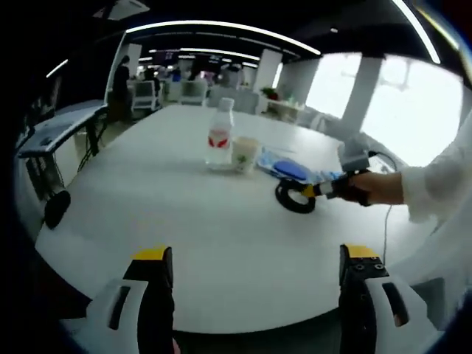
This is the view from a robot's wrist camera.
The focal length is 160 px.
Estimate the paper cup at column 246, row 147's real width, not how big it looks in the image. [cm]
~5.9 cm
